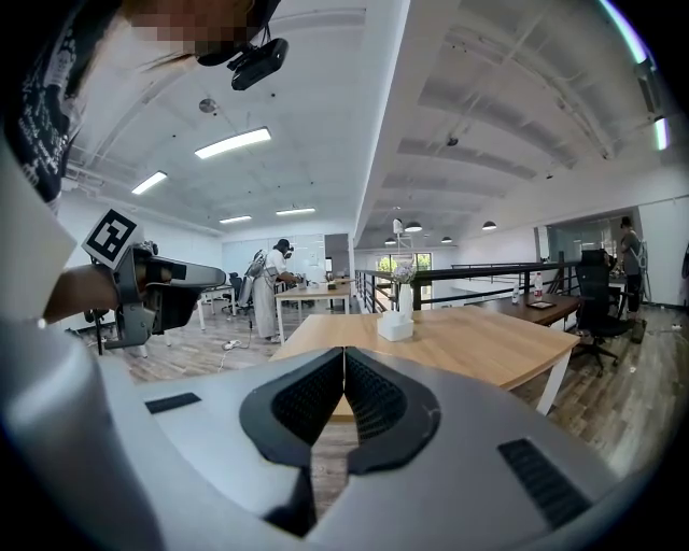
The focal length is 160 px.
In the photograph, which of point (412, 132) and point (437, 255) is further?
point (437, 255)

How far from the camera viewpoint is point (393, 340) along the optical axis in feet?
2.039

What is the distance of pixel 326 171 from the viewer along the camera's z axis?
157.07 inches

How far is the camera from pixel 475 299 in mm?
1153

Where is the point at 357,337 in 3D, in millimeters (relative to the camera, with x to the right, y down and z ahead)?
(56, 300, 698)

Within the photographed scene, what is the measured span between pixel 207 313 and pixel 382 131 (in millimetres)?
5332

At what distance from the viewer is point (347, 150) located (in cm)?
321.0

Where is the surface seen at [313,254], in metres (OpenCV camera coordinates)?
(-1.079, -0.548, 5.501)

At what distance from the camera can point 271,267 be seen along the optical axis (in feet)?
7.885

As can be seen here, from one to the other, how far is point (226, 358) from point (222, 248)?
5.226 m

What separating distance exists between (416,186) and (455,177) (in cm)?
119.7

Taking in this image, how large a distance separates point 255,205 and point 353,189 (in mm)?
3572

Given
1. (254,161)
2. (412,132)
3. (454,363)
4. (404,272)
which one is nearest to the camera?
(454,363)

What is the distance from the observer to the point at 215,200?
4.502m

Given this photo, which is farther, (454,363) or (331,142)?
(331,142)

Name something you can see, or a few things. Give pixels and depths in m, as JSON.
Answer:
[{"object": "holder", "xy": [395, 324], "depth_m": 0.633}]

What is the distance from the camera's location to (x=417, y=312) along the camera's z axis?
39.56 inches

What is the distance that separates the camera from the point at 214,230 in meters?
4.998
